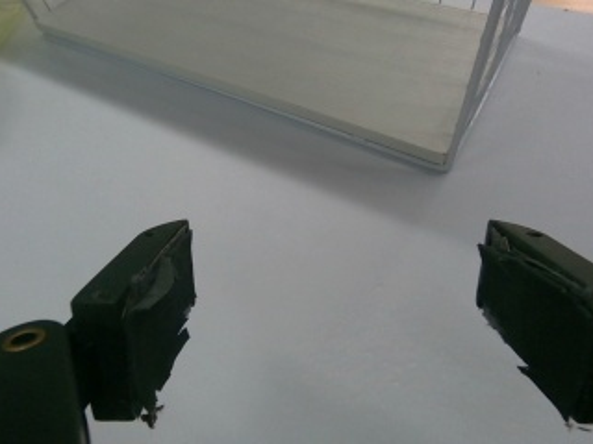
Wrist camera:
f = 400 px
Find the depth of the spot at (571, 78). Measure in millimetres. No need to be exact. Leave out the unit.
280
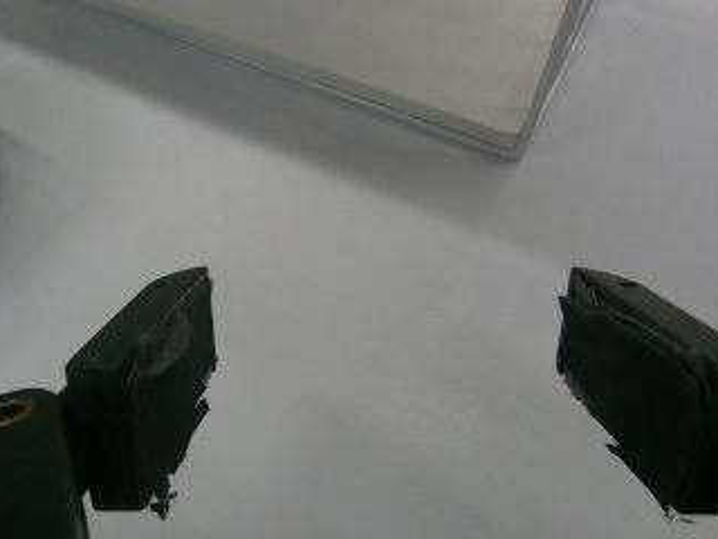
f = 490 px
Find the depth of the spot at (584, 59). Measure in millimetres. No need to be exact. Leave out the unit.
264
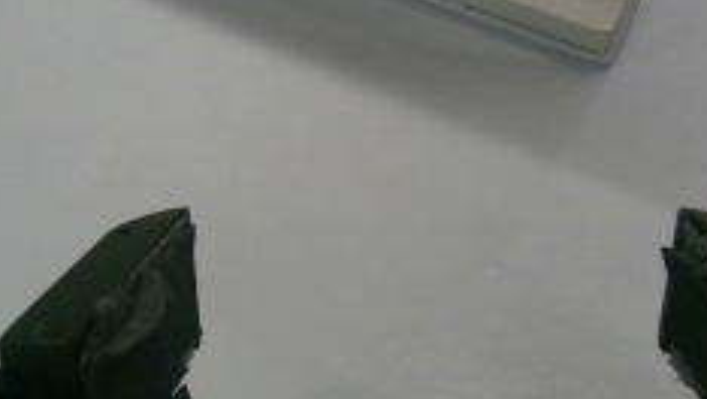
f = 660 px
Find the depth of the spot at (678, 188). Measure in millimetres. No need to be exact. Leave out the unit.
205
